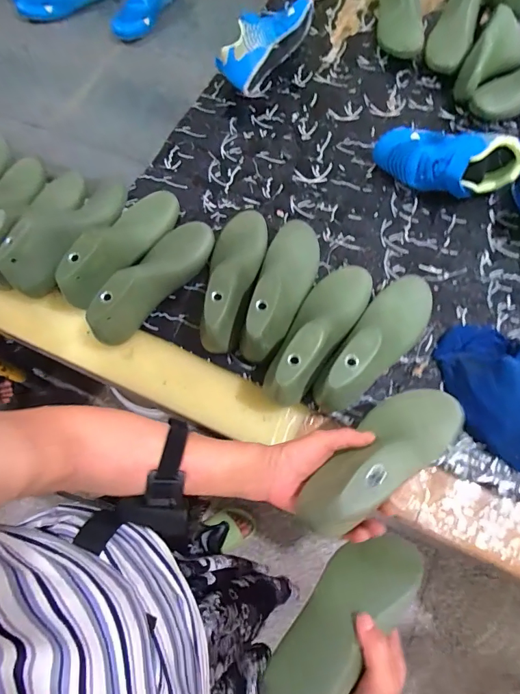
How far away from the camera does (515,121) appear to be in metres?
0.75

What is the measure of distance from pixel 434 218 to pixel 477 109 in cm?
24.7

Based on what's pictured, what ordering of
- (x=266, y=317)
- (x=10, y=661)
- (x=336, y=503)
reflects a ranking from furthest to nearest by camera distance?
(x=266, y=317) → (x=336, y=503) → (x=10, y=661)

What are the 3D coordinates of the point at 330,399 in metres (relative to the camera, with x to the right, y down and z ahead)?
(0.091, 0.068, 0.533)

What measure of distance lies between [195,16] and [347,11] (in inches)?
14.95

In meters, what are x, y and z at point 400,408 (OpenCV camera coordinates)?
(0.161, 0.071, 0.471)

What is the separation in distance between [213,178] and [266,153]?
0.11 metres

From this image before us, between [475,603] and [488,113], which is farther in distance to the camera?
[475,603]

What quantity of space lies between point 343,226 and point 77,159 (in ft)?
2.30

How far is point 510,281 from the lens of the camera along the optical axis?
62.9 cm

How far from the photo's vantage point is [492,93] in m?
0.74

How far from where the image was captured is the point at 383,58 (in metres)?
0.82

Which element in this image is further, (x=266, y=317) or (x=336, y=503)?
(x=266, y=317)

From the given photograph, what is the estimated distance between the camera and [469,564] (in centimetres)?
114.6

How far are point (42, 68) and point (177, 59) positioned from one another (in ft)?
1.08

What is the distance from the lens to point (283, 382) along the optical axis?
490mm

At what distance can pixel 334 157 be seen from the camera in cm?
73.5

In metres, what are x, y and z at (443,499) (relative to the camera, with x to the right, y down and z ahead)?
(0.235, 0.197, 0.529)

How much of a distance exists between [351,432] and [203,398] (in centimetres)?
26.0

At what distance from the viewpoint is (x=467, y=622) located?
1122 millimetres

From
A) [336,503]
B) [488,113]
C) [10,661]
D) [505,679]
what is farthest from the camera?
[505,679]

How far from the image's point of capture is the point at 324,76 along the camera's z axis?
809 mm

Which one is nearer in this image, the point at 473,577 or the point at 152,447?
the point at 152,447
